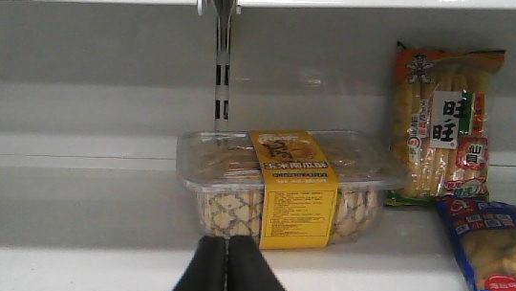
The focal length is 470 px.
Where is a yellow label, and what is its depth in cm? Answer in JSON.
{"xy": [301, 182], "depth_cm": 46.0}
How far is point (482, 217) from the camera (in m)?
0.508
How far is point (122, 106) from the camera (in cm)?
65.9
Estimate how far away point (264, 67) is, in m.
0.630
